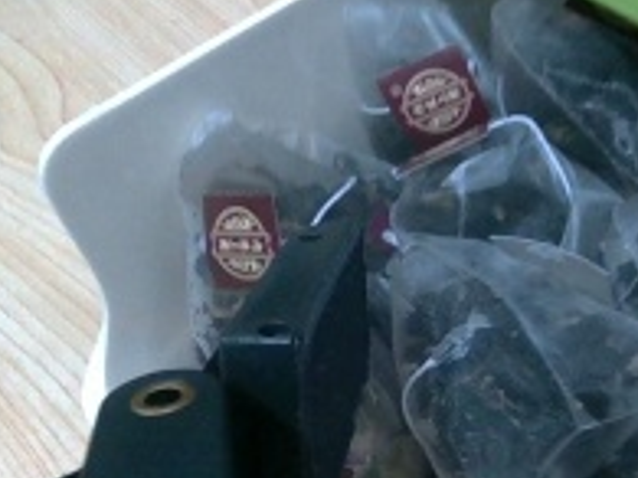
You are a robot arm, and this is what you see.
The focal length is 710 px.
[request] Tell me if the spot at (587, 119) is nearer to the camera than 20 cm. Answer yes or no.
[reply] Yes.
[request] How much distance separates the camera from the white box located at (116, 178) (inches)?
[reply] 5.8 in.
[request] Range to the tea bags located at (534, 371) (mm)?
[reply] 98 mm.
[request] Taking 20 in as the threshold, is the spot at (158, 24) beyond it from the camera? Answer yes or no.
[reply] No.
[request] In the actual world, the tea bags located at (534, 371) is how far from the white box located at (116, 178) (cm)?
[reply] 9.1 cm.
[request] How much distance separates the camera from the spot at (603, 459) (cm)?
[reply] 10.0 cm.
